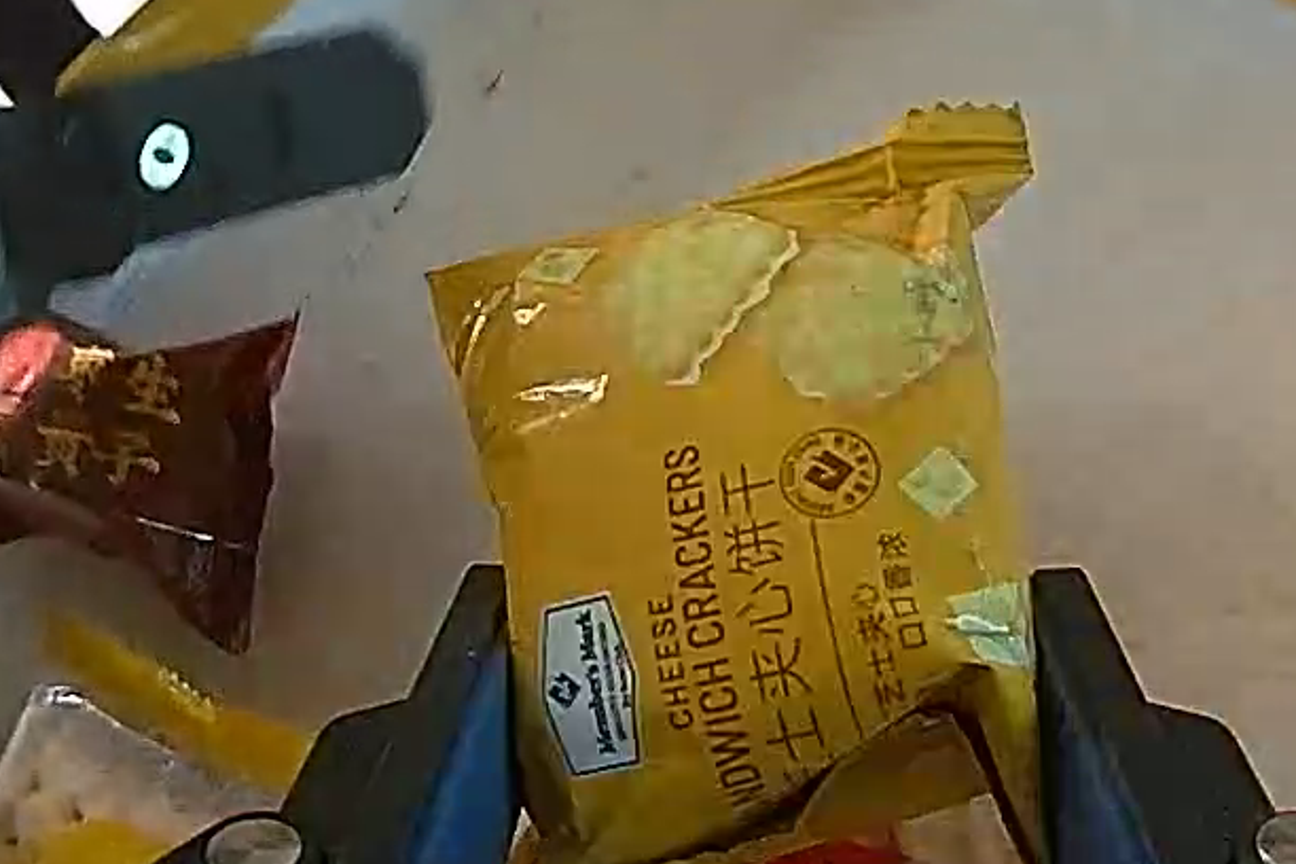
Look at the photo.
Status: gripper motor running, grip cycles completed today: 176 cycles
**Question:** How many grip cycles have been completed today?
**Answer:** 176 grip cycles have been completed today.

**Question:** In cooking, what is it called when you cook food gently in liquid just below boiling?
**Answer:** Simmering

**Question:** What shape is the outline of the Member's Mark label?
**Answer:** It is a six-sided badge shape, like a stretched hexagon.

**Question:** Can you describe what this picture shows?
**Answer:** A yellow packet of cheese sandwich crackers sits between two dark gripper fingers over a pale surface, with a dark red packet and other wrapped items nearby.

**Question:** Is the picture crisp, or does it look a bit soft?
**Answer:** It looks a bit soft and smeared, though the larger printed words can still be read.

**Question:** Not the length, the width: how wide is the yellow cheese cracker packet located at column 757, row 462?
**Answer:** About 1.6 in

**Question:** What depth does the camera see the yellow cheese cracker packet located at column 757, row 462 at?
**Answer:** About 3.9 in

